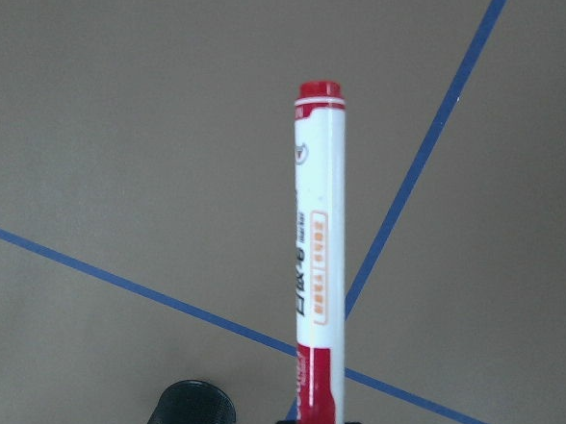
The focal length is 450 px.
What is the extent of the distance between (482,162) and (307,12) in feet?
0.612

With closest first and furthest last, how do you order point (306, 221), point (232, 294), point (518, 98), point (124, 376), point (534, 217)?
point (306, 221)
point (518, 98)
point (534, 217)
point (232, 294)
point (124, 376)

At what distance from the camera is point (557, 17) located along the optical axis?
329 mm

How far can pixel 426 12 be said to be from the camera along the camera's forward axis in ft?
1.108

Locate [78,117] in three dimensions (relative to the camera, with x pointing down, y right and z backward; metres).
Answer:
(-0.082, -0.178, -0.390)

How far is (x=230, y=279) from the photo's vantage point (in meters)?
0.420

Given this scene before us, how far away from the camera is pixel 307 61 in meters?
0.357

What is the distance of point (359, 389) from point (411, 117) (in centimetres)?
26.6

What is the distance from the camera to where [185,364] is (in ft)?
1.487

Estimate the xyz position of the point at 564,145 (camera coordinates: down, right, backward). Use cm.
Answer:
(-5.3, 22.6, -35.5)

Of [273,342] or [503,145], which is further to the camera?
[273,342]

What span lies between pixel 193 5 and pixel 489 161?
270 millimetres

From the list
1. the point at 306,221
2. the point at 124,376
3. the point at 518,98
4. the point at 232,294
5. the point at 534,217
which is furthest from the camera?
the point at 124,376

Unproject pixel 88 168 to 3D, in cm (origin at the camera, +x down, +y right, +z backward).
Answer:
(-3.9, -17.5, -40.3)

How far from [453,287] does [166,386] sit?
0.992 ft

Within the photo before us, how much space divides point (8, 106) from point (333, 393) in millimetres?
396

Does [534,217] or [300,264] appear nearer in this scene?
[300,264]

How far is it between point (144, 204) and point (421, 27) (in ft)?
0.906

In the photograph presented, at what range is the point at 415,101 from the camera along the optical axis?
0.357 meters

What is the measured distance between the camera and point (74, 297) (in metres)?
0.444

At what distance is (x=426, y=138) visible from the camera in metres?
0.365

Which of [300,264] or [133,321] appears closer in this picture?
[300,264]

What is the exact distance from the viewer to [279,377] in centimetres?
44.6
